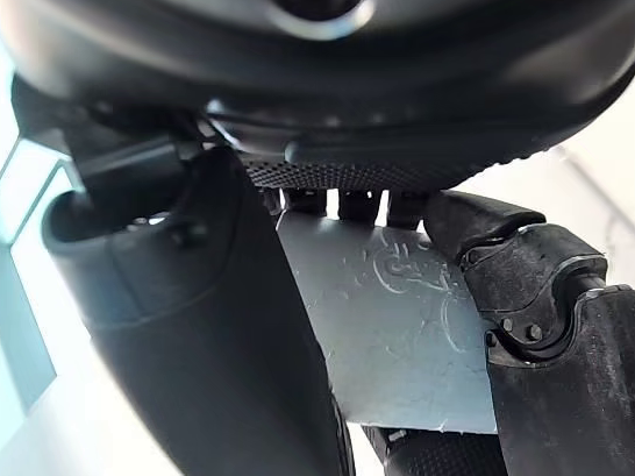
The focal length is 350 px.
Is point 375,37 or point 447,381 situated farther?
point 447,381

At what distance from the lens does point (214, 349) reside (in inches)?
2.28

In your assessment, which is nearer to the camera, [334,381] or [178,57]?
[178,57]

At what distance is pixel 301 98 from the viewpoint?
5.3cm

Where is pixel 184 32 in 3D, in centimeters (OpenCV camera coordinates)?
(-1.6, -2.5, 4.5)

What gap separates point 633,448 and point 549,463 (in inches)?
0.63

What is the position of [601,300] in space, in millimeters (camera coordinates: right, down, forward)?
(55, 12, 64)

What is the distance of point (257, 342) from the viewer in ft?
0.20

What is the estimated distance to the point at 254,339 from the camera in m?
0.06

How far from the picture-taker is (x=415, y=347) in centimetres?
8.3

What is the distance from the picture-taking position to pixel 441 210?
0.302ft

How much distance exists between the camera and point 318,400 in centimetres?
7.1

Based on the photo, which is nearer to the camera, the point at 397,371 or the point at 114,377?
the point at 114,377

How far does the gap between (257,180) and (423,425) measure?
7.2 cm

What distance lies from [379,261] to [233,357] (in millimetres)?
47

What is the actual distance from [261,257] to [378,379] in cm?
4.5

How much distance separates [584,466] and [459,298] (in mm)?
42

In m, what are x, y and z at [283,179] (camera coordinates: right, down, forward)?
(-0.008, -0.013, 0.080)

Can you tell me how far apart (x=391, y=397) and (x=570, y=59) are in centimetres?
7.5

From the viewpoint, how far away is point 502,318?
0.07 meters

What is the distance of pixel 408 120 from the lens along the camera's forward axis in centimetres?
5.7
